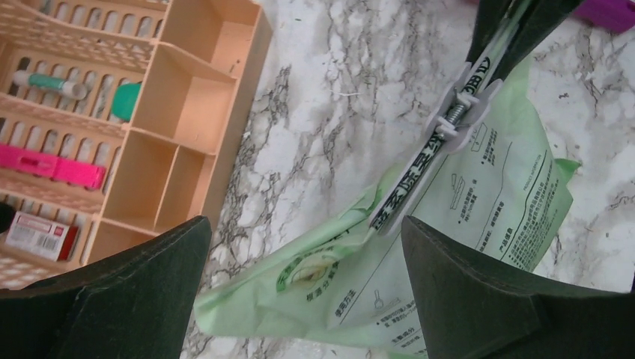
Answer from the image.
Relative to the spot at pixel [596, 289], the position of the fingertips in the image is higher.
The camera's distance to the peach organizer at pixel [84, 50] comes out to 35.1 centimeters.
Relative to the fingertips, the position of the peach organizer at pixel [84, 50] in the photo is higher.
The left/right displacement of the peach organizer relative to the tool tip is 24.9 centimeters left.
